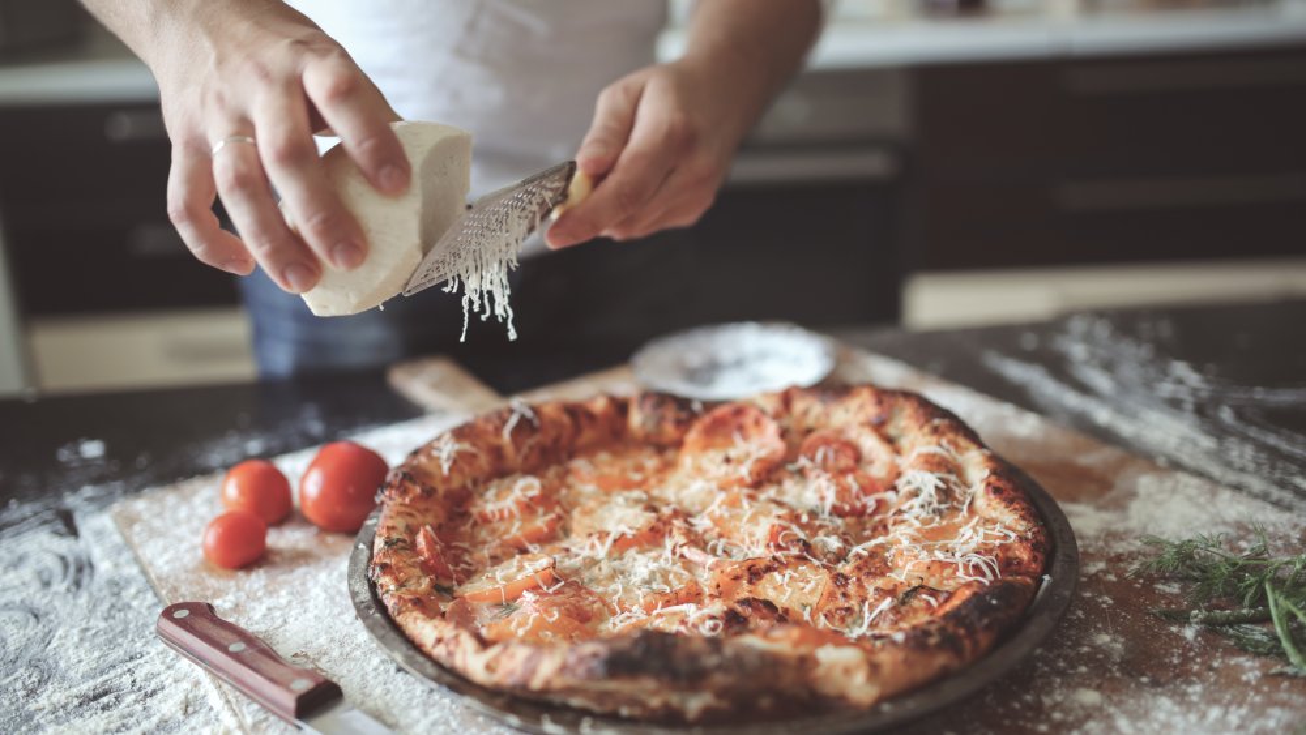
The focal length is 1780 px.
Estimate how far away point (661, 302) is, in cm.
116.4
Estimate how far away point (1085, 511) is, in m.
0.85
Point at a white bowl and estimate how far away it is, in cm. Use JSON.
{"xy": [733, 360], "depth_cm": 106.0}
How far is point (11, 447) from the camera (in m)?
0.97
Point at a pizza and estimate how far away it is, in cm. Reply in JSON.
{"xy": [709, 552], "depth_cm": 77.9}
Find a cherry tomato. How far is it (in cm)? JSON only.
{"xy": [341, 486], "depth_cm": 85.2}
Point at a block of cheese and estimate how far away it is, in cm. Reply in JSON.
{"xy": [396, 217], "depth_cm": 71.2}
